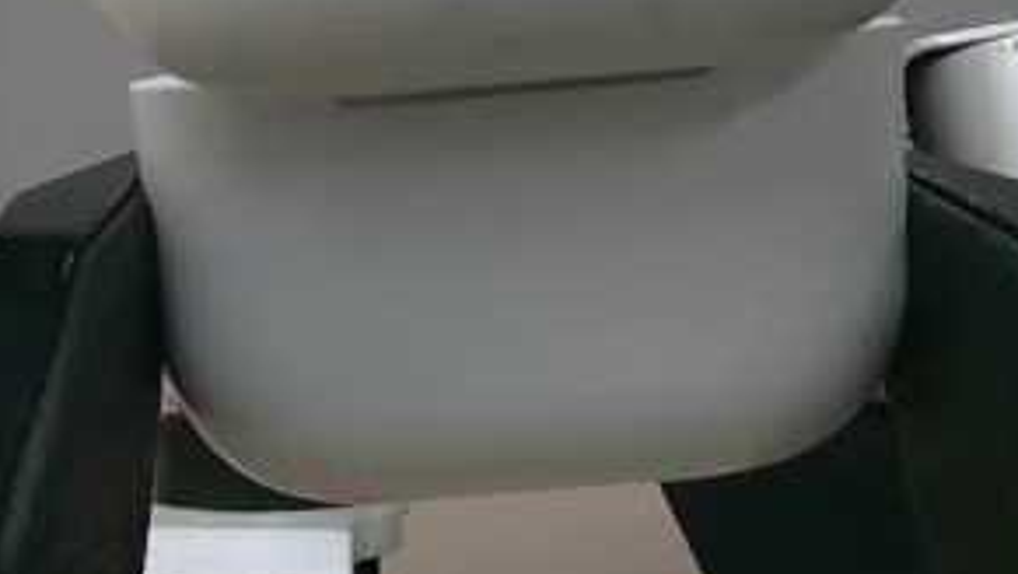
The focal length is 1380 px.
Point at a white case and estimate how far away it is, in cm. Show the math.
Pixel: (515, 145)
Opposite edges: (133, 133), (899, 60)
Span in pixels = √((899 - 133)² + (133 - 60)²) = 769 px
True span ≈ 4.9 cm
Distance = focal length · true span / span in pixels = 1380 · 4.9 / 769 = 8.8 cm
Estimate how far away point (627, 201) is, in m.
0.087
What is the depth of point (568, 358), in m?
0.089
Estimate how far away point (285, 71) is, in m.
0.079
